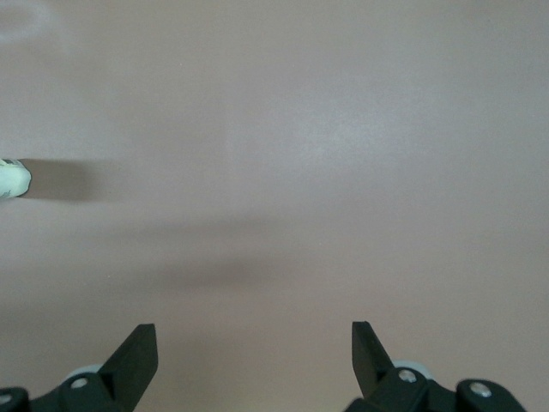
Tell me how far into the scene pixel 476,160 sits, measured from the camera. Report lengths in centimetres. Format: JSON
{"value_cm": 60.1}

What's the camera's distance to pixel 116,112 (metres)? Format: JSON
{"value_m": 0.605}

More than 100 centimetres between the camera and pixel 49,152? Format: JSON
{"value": false}

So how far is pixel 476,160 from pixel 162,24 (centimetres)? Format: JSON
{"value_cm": 61.7}

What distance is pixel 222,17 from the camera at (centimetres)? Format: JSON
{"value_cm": 58.3}

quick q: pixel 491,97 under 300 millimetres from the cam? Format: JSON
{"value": false}

